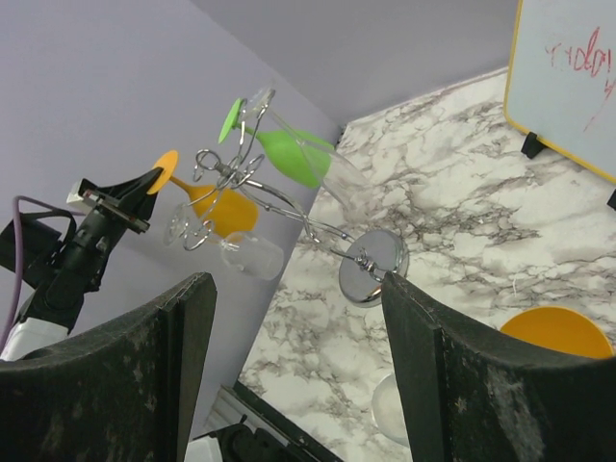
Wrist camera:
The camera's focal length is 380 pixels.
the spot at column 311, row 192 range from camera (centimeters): 100.6
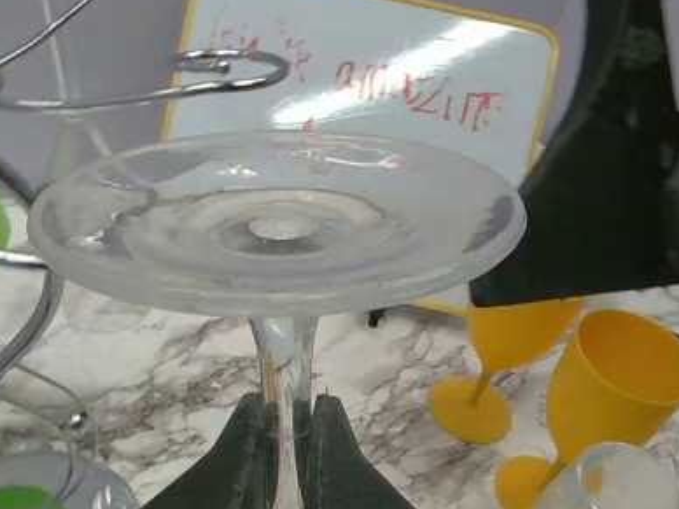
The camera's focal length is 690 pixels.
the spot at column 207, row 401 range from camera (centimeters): 54.9
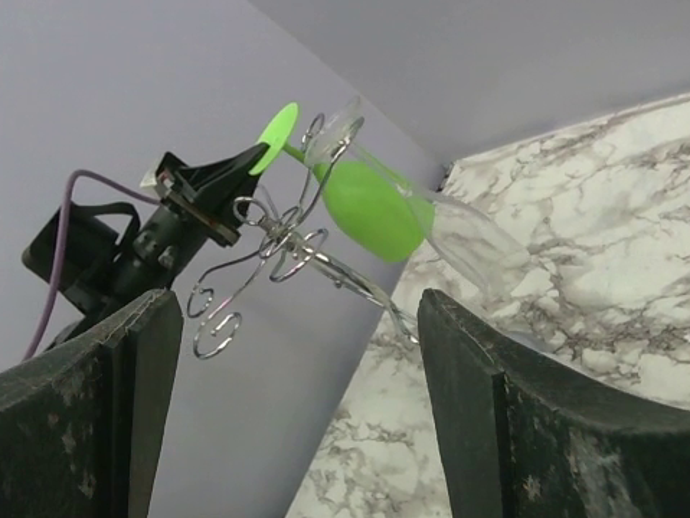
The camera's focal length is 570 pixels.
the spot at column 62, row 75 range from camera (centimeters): 71.7
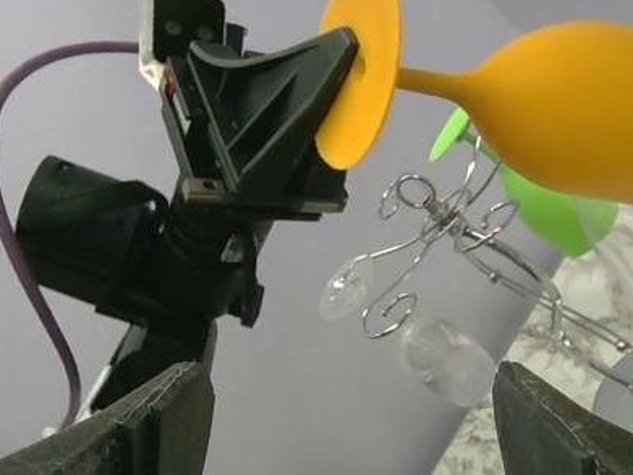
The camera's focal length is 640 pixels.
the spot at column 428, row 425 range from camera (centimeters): 89.0
